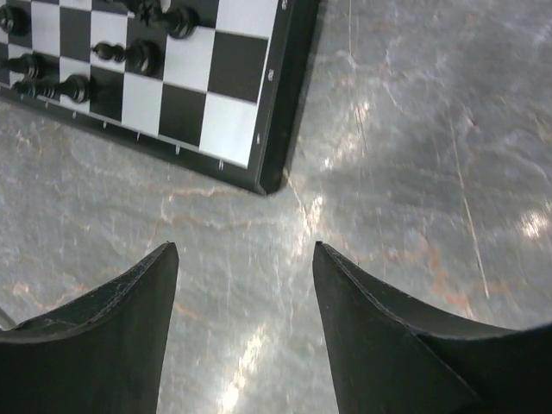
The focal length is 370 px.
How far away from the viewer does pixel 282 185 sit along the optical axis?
212 millimetres

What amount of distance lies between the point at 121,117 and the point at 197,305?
13.9 centimetres

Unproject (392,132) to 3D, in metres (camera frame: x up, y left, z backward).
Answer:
(0.035, -0.054, -0.180)

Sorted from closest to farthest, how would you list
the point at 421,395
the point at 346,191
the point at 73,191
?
the point at 421,395
the point at 346,191
the point at 73,191

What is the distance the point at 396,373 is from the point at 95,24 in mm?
251

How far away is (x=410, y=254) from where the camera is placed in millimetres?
190

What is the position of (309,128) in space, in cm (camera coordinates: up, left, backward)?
(4.1, -1.7, -19.7)

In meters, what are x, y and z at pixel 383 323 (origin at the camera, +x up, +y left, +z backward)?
(-0.024, -0.022, -0.078)

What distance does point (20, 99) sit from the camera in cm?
27.6

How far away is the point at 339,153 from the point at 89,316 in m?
0.15

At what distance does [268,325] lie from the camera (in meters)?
0.24

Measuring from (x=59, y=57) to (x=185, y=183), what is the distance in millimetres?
126

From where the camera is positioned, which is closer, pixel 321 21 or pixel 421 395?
pixel 421 395

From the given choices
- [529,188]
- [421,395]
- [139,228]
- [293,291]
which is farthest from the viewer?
[139,228]

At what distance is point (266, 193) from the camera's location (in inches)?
8.03

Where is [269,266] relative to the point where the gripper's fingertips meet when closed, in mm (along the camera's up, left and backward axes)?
(-18, -9, -80)

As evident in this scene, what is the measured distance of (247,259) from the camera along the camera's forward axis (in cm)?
23.5

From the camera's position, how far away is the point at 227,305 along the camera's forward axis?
252 millimetres

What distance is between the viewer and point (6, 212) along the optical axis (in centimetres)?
35.6

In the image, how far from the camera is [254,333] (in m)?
0.25

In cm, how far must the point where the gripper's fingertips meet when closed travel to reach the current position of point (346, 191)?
7.3

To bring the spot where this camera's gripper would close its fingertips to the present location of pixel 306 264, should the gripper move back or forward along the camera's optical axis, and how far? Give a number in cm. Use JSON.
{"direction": "forward", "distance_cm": 6.8}

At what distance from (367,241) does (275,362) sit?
0.11m

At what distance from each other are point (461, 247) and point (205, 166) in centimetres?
13.7

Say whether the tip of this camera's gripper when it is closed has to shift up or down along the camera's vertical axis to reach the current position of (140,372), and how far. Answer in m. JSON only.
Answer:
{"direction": "down", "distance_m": 0.027}

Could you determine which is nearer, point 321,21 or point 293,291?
point 321,21

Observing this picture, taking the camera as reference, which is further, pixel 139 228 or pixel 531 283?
pixel 139 228
